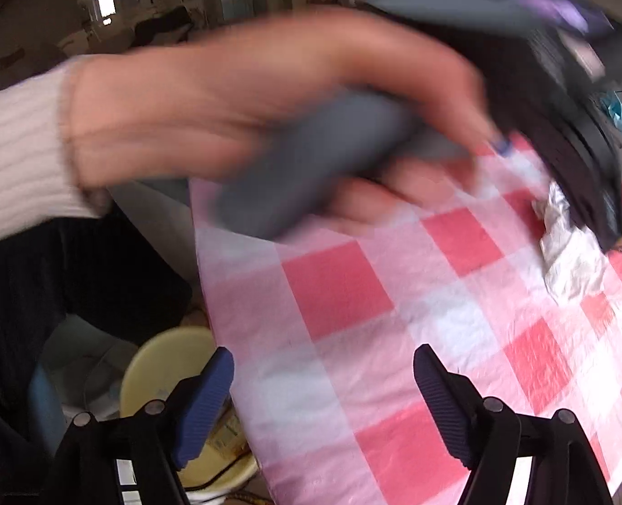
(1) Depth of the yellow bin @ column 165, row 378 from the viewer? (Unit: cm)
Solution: 35.8
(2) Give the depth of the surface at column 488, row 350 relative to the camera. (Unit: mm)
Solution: 135
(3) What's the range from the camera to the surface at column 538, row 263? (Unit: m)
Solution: 0.169
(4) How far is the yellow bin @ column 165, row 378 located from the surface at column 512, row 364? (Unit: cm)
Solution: 43.9
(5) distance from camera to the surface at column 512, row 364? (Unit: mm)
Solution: 127
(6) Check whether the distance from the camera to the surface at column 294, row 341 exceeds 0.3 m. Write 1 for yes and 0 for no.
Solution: 0
